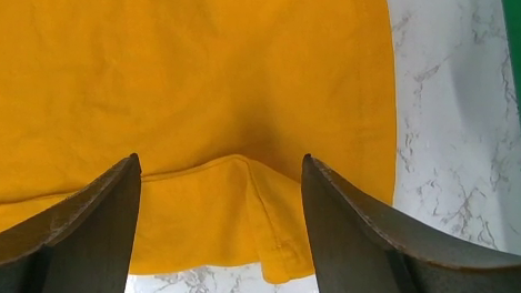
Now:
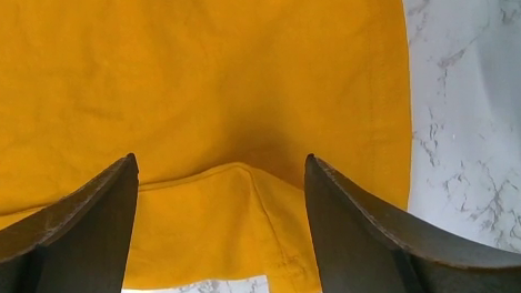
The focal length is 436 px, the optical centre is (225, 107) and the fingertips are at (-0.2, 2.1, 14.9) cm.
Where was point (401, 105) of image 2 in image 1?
[387, 105]
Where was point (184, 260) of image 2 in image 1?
[184, 246]
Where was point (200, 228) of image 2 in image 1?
[199, 216]
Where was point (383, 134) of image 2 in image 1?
[371, 132]
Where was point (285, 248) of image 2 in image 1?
[278, 232]
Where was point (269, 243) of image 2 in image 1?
[264, 229]
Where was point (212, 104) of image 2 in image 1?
[214, 101]
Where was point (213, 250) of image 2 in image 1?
[212, 237]
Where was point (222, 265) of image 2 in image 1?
[219, 251]
